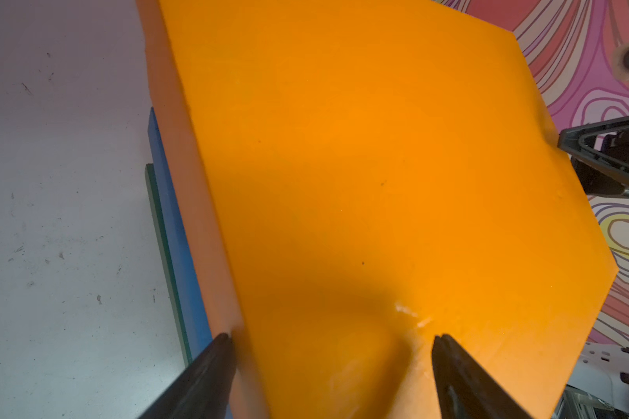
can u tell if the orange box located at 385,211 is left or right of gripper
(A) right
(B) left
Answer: (A) right
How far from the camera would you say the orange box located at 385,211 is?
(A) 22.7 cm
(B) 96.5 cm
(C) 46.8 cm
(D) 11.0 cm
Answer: (D) 11.0 cm
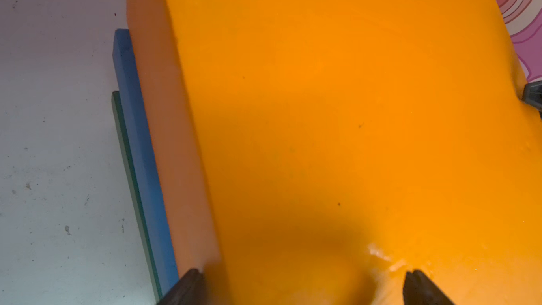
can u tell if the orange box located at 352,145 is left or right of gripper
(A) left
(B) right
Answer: (B) right
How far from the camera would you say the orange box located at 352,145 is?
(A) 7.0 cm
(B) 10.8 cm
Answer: (B) 10.8 cm
